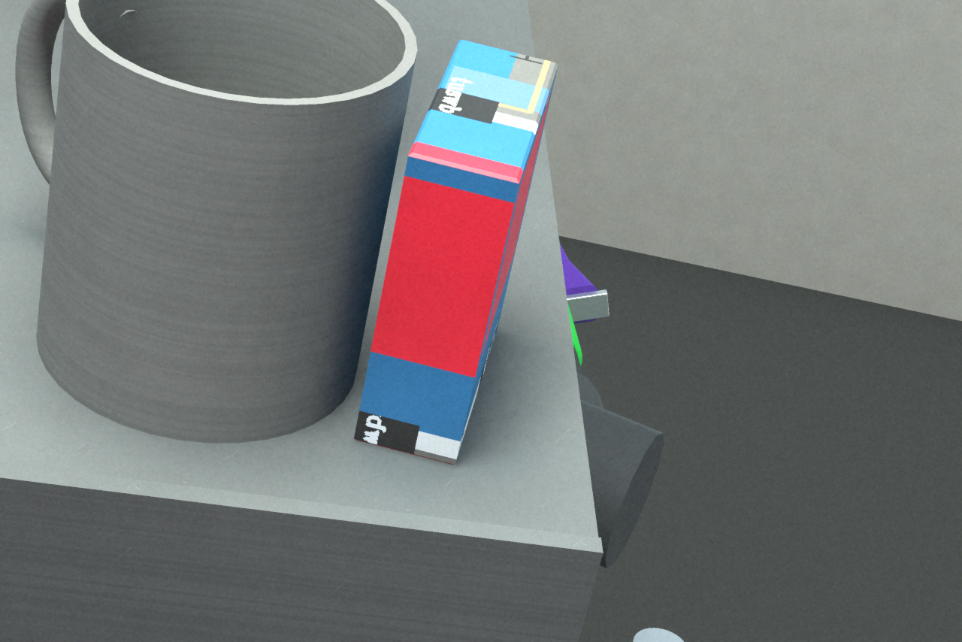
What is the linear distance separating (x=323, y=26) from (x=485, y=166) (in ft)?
0.27

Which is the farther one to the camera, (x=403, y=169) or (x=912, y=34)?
(x=912, y=34)

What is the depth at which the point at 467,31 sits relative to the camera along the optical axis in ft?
2.56

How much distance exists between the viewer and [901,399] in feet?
12.09

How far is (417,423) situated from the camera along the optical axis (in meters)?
0.55

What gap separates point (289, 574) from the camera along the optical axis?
531 mm

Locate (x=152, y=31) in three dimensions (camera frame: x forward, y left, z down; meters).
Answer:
(0.559, 0.088, -0.077)

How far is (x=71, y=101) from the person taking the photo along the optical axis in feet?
1.67

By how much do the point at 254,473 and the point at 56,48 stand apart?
0.23 metres

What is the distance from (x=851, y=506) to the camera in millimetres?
3383

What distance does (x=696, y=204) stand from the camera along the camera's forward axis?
3883mm

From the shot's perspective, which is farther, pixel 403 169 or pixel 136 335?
pixel 403 169

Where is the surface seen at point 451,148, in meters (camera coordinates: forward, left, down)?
(0.511, 0.007, -0.042)

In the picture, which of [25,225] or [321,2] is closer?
[321,2]

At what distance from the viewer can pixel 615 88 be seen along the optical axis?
3.77 metres

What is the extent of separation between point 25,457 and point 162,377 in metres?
0.04

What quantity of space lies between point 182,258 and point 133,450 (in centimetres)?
5.5
